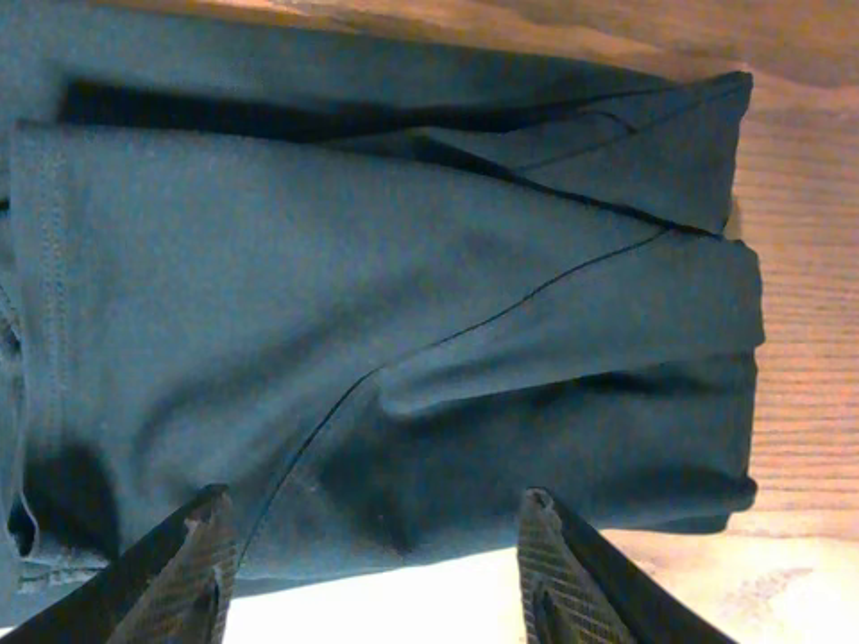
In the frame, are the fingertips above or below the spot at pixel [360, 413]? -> The fingertips appear below the spot at pixel [360, 413] in the frame.
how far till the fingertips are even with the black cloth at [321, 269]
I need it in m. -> That'd be 0.087 m.
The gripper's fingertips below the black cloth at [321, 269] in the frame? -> Yes.
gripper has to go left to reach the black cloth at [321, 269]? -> yes
